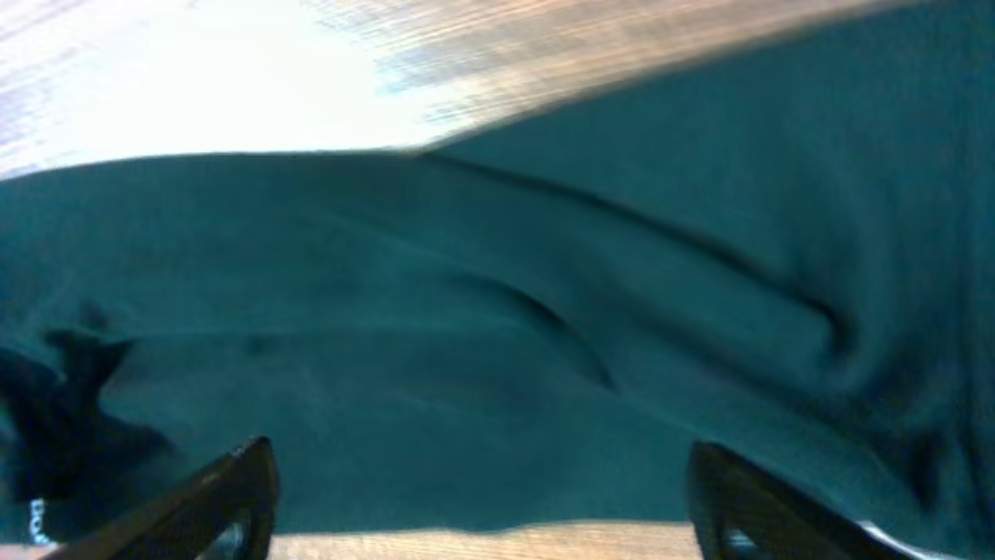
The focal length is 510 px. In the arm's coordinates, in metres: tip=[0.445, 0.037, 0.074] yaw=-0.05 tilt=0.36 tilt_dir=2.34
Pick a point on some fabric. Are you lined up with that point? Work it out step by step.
Fabric: pixel (675, 266)
Going straight down, the gripper lands at: (555, 341)
Gap right in the picture ≈ 0.036 m
Gap up in the picture ≈ 0.028 m
Picture right, in the arm's axes = (cos(yaw), sin(yaw)) = (cos(-0.05), sin(-0.05)) = (0.999, -0.050)
Picture up, in the arm's axes = (-sin(yaw), cos(yaw)) = (0.050, 0.999)
Move = gap right × picture right + gap up × picture up = 0.036 × (0.999, -0.050) + 0.028 × (0.050, 0.999) = (0.037, 0.026) m
Target = tip + move = (0.445, 0.037) + (0.037, 0.026) = (0.482, 0.063) m
Distance to move = √(0.037² + 0.026²) = 0.045 m
Lined up (within 0.02 m)? 0.045 ≥ 0.02, so no
